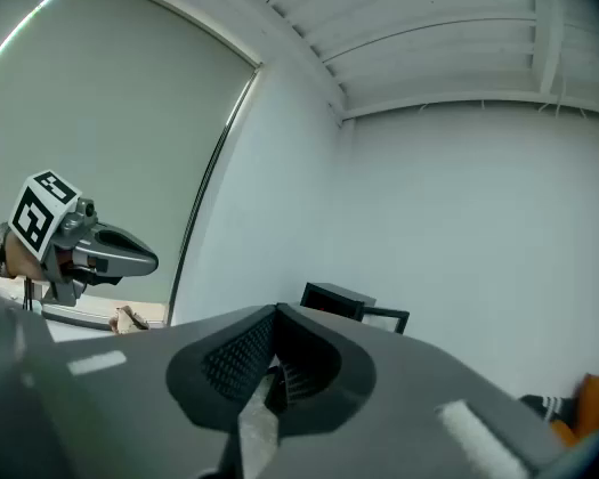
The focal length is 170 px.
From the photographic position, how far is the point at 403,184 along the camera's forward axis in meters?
1.187

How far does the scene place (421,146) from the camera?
1.121 m

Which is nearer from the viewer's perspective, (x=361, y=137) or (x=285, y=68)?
(x=285, y=68)

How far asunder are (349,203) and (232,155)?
101.0cm

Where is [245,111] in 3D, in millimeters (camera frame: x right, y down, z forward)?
(-315, -787, 858)

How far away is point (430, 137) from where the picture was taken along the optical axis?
1.076m

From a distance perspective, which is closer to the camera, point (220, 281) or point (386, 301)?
point (220, 281)

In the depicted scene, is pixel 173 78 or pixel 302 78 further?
pixel 302 78

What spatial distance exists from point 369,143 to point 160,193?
1688 mm

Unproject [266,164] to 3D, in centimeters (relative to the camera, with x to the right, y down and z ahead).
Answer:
(-20.1, -46.6, 99.9)

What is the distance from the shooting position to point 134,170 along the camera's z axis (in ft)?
2.031

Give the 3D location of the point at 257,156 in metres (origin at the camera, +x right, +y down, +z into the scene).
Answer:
(-0.247, -0.496, 0.940)

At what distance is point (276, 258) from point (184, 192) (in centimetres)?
74.4

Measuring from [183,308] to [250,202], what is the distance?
73.2 cm

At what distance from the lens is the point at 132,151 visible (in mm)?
587

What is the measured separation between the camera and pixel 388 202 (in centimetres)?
123.8

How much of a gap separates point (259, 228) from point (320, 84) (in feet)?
4.434

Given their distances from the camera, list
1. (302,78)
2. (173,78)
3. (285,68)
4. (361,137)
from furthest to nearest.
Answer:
(361,137)
(302,78)
(285,68)
(173,78)

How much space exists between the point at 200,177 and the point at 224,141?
0.906 ft

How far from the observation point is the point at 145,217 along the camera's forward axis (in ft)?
2.360

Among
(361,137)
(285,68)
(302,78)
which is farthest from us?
(361,137)

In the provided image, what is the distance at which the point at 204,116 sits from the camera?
814 millimetres

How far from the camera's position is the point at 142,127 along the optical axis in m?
0.581
